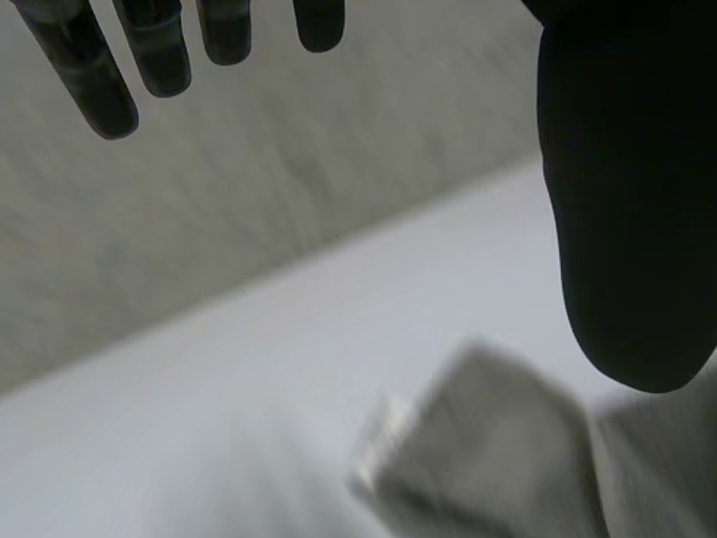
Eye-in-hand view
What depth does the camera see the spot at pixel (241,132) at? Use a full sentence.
The camera is separated from the spot at pixel (241,132) by 650 mm.
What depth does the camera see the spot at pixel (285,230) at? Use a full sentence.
The camera is separated from the spot at pixel (285,230) by 702 mm.
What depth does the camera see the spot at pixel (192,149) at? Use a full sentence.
The camera is separated from the spot at pixel (192,149) by 631 mm.
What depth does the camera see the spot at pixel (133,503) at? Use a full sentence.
The camera is separated from the spot at pixel (133,503) by 343 mm.
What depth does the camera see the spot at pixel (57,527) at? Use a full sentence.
The camera is separated from the spot at pixel (57,527) by 342 mm.
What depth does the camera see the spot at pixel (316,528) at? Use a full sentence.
The camera is separated from the spot at pixel (316,528) by 289 mm.
